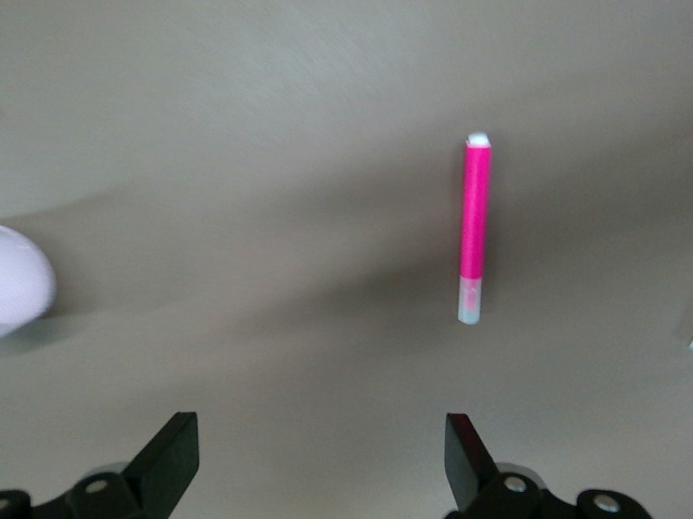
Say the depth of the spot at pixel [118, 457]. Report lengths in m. 0.364 m
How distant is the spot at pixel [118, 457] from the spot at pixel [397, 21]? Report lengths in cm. 40.9 cm
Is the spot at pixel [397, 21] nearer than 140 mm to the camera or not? no
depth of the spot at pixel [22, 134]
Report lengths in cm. 27.7 cm
